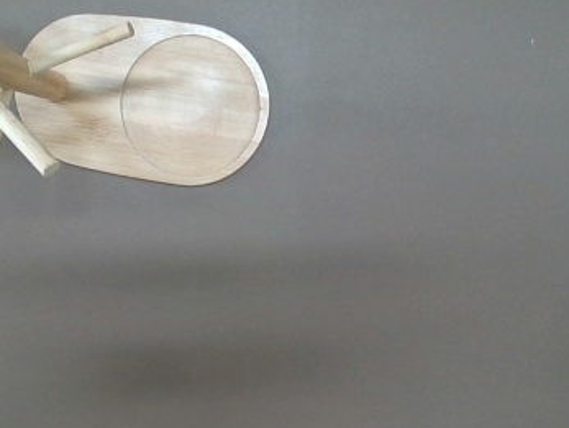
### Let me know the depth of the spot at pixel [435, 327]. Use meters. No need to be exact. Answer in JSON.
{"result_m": 0.60}

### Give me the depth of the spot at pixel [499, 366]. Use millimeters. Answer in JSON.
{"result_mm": 615}

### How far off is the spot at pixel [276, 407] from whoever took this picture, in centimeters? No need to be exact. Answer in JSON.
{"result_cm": 60}

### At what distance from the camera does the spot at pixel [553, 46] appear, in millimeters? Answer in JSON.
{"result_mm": 584}

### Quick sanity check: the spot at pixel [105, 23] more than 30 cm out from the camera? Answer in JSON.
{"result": true}

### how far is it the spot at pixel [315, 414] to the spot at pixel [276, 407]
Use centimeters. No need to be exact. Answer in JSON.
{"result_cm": 4}

